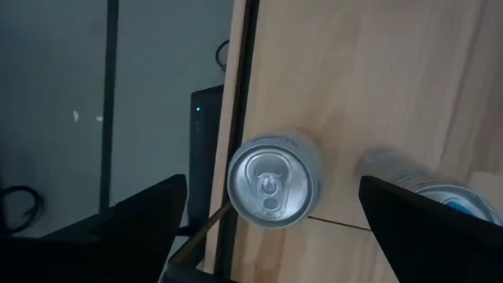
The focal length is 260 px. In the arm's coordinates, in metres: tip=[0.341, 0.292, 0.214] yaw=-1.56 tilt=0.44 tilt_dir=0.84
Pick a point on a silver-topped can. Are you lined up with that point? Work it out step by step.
Silver-topped can: pixel (274, 182)
Spot straight below the gripper: (297, 170)
Error right in the picture ≈ -0.014 m
Error up in the picture ≈ -0.008 m
Picture right, in the arm's axes = (cos(yaw), sin(yaw)) = (cos(-1.56), sin(-1.56)) = (0.011, -1.000)
Picture up, in the arm's axes = (-sin(yaw), cos(yaw)) = (1.000, 0.011)
Move = error right × picture right + error up × picture up = -0.014 × (0.011, -1.000) + (-0.008) × (1.000, 0.011) = (-0.008, 0.014) m
Target = tip + move = (0.341, 0.292) + (-0.008, 0.014) = (0.333, 0.306) m
Distance to move = √((-0.008)² + 0.014²) = 0.016 m
Lined up (within 0.02 m)? 0.016 < 0.02, so yes
